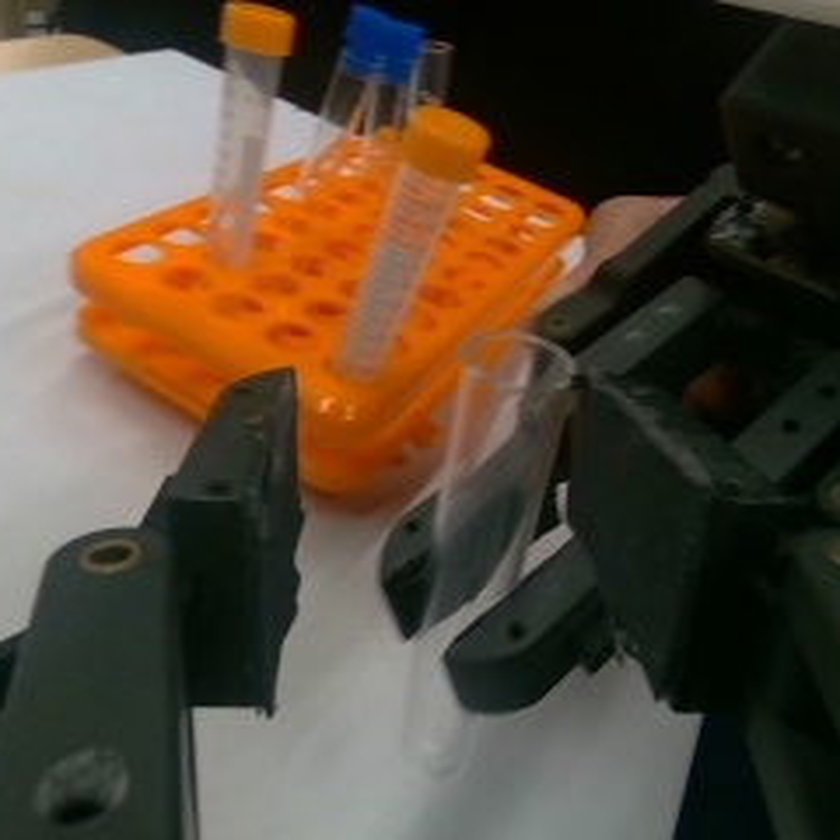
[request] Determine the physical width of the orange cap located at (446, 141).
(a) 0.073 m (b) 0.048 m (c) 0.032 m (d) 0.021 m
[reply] (d) 0.021 m
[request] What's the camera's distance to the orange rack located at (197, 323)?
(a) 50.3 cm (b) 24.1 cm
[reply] (b) 24.1 cm
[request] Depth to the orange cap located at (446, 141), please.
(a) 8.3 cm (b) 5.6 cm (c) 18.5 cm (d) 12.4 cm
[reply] (c) 18.5 cm
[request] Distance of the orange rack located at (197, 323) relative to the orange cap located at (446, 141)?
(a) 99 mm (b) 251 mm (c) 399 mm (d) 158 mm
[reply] (a) 99 mm
